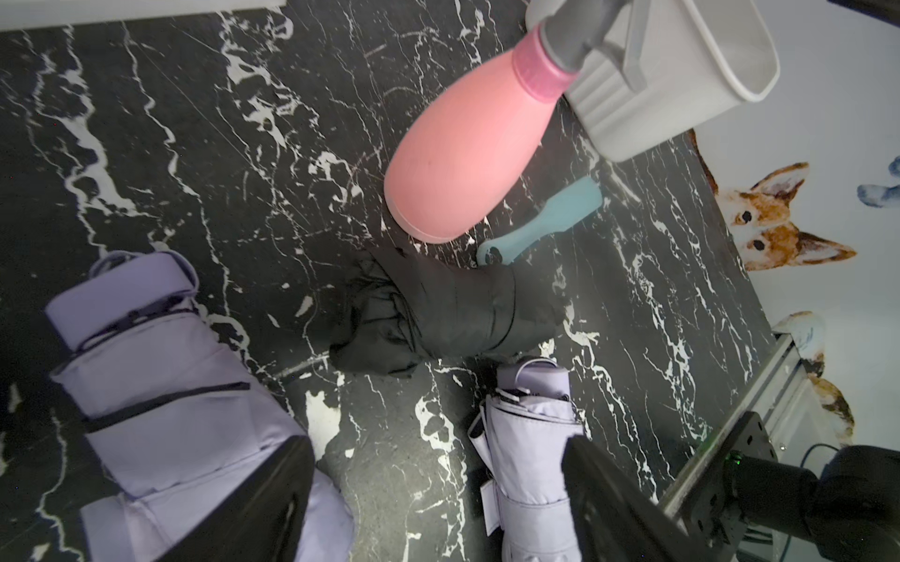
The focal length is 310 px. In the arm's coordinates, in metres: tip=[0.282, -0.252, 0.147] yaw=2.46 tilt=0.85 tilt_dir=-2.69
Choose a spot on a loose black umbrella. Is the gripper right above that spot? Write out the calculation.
Loose black umbrella: at (453, 312)
Where the gripper would land: (355, 408)
Gap right in the picture ≈ 0.046 m
Gap up in the picture ≈ 0.055 m
Picture right, in the arm's axes = (cos(yaw), sin(yaw)) = (cos(2.46), sin(2.46)) = (-0.777, 0.630)
Picture up, in the arm's axes = (-sin(yaw), cos(yaw)) = (-0.630, -0.777)
Move = gap right · picture right + gap up · picture up = 0.046 · (-0.777, 0.630) + 0.055 · (-0.630, -0.777) = (-0.070, -0.014) m
New position = tip + move = (0.282, -0.252) + (-0.070, -0.014) = (0.212, -0.266) m
Distance to move = √((-0.070)² + (-0.014)²) = 0.071 m
Lined up (within 0.02 m)? 0.071 ≥ 0.02, so no
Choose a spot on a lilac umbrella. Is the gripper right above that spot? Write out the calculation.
Lilac umbrella: at (160, 390)
Where the gripper would land: (355, 408)
Gap right in the picture ≈ -0.094 m
Gap up in the picture ≈ 0.014 m
Picture right, in the arm's axes = (cos(yaw), sin(yaw)) = (cos(2.46), sin(2.46)) = (-0.777, 0.630)
Picture up, in the arm's axes = (-sin(yaw), cos(yaw)) = (-0.630, -0.777)
Move = gap right · picture right + gap up · picture up = -0.094 · (-0.777, 0.630) + 0.014 · (-0.630, -0.777) = (0.064, -0.070) m
New position = tip + move = (0.282, -0.252) + (0.064, -0.070) = (0.346, -0.322) m
Distance to move = √(0.064² + (-0.070)²) = 0.095 m
Lined up (within 0.02 m)? 0.095 ≥ 0.02, so no
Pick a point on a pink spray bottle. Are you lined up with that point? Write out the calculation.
Pink spray bottle: at (467, 146)
Where the gripper would land: (355, 408)
Gap right in the picture ≈ 0.033 m
Gap up in the picture ≈ 0.135 m
Picture right, in the arm's axes = (cos(yaw), sin(yaw)) = (cos(2.46), sin(2.46)) = (-0.777, 0.630)
Picture up, in the arm's axes = (-sin(yaw), cos(yaw)) = (-0.630, -0.777)
Move = gap right · picture right + gap up · picture up = 0.033 · (-0.777, 0.630) + 0.135 · (-0.630, -0.777) = (-0.111, -0.084) m
New position = tip + move = (0.282, -0.252) + (-0.111, -0.084) = (0.171, -0.336) m
Distance to move = √((-0.111)² + (-0.084)²) = 0.139 m
Lined up (within 0.02 m)? 0.139 ≥ 0.02, so no
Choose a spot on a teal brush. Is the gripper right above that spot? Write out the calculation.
Teal brush: at (545, 219)
Where the gripper would land: (355, 408)
Gap right in the picture ≈ 0.169 m
Gap up in the picture ≈ 0.155 m
Picture right, in the arm's axes = (cos(yaw), sin(yaw)) = (cos(2.46), sin(2.46)) = (-0.777, 0.630)
Picture up, in the arm's axes = (-sin(yaw), cos(yaw)) = (-0.630, -0.777)
Move = gap right · picture right + gap up · picture up = 0.169 · (-0.777, 0.630) + 0.155 · (-0.630, -0.777) = (-0.229, -0.014) m
New position = tip + move = (0.282, -0.252) + (-0.229, -0.014) = (0.053, -0.266) m
Distance to move = √((-0.229)² + (-0.014)²) = 0.229 m
Lined up (within 0.02 m)? 0.229 ≥ 0.02, so no
